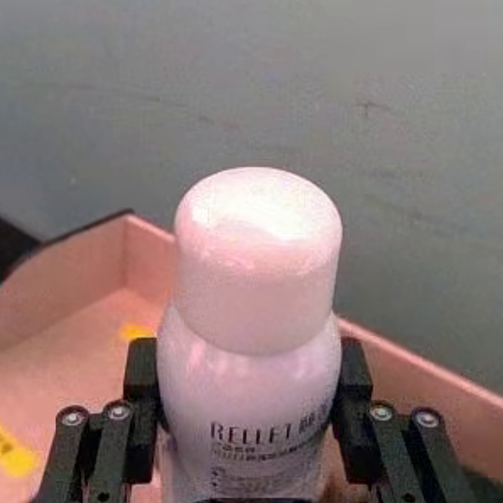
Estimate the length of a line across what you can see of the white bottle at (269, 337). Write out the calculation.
Real size ~ 3.8 cm
Endpoints: (159, 336), (338, 338)
Size in pixels = sqrt((338 - 159)**2 + (338 - 336)**2) = 179 px
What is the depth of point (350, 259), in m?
0.44
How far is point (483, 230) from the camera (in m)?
0.37
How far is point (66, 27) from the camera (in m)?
0.55
